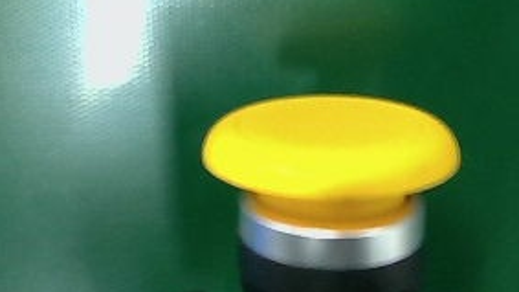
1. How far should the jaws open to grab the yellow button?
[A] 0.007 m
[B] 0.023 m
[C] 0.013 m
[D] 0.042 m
D
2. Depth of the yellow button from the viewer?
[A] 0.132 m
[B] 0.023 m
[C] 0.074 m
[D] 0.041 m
A
